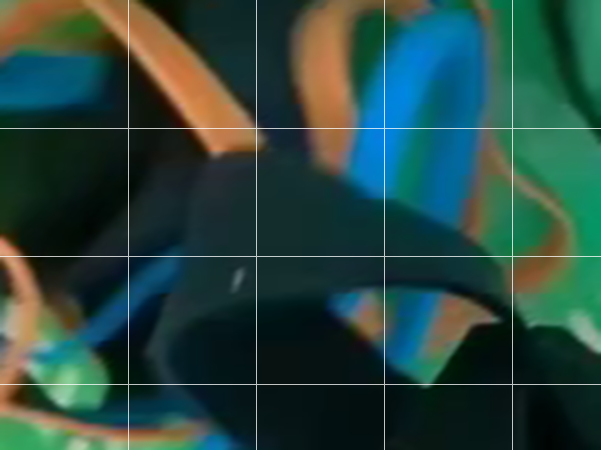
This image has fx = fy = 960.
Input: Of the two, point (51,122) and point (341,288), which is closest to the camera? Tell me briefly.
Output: Point (341,288) is the nearer one.
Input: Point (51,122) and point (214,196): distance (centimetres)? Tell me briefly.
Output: Looks like 3.7 centimeters.
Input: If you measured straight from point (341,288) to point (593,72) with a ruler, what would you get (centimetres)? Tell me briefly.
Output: Approximately 8.1 centimeters.
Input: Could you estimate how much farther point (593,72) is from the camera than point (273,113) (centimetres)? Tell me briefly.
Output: Around 3.3 centimeters deeper.
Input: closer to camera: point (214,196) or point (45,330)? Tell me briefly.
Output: Point (214,196) sits closer.
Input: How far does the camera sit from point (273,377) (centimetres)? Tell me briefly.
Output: 9.9 centimeters or so.
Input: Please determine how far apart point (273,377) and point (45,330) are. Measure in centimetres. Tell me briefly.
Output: The distance is about 4.2 centimeters.
